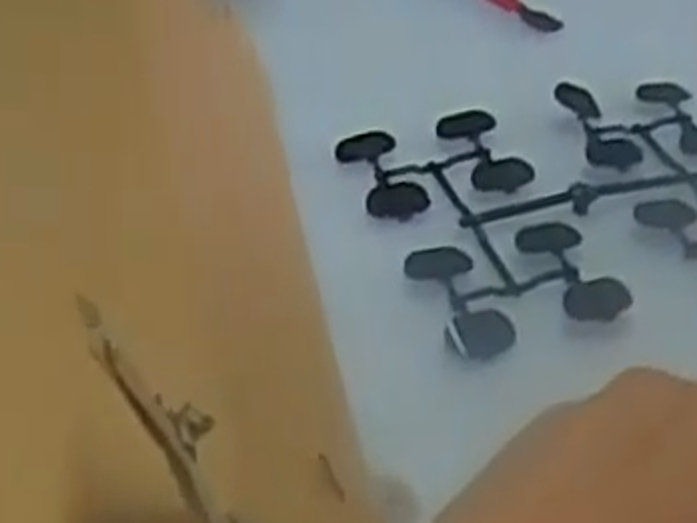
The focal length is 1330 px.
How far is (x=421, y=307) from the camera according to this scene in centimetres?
37.2

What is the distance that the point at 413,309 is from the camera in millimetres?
372

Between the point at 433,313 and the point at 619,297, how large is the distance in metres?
0.051

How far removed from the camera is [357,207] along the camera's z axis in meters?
0.403

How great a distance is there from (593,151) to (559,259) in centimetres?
5.4

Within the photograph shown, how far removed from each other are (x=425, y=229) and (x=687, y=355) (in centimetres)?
8.1

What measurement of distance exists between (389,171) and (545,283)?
6.6 centimetres

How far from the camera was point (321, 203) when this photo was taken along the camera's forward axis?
40.3cm

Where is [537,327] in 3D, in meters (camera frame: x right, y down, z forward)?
(0.051, 0.018, 0.365)

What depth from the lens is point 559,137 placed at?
431 millimetres

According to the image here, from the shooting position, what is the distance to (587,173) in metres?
0.411

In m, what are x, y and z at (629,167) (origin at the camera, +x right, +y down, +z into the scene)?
(0.087, -0.029, 0.413)

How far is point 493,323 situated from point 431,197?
0.188 feet

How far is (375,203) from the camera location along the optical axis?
0.402 meters

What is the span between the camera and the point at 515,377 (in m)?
0.357

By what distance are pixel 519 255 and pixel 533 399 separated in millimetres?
46

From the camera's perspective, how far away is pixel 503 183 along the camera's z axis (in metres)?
0.407

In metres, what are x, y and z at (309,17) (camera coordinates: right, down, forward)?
(-0.015, -0.094, 0.509)
